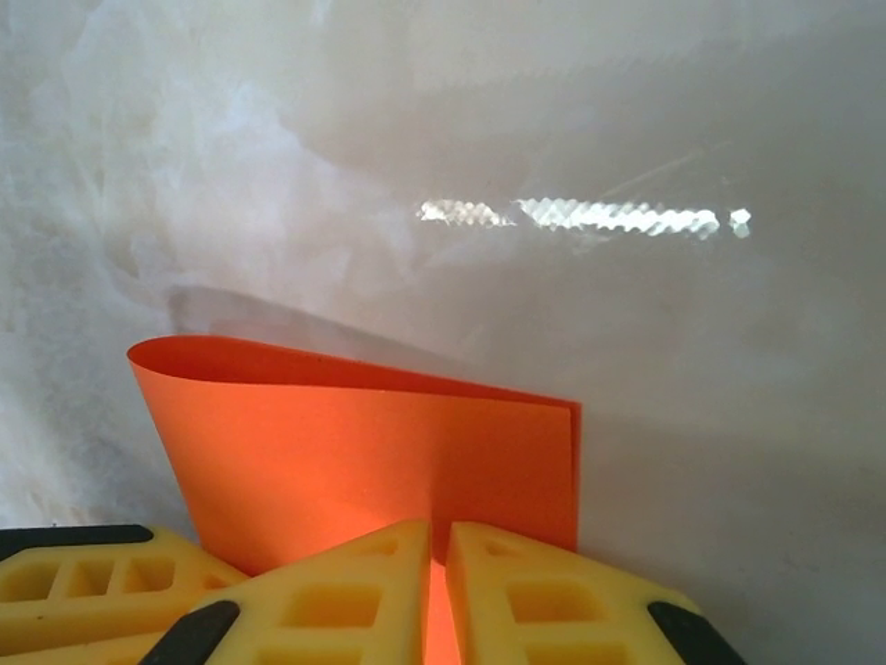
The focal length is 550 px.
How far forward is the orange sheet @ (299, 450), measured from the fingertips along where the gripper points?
The orange sheet @ (299, 450): 0.015 m.
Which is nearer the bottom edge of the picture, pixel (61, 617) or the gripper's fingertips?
Pixel (61, 617) is closer to the bottom edge than the gripper's fingertips.
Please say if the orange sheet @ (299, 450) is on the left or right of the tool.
Hmm, left.
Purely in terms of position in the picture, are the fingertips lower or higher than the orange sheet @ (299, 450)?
The fingertips are lower in the picture.
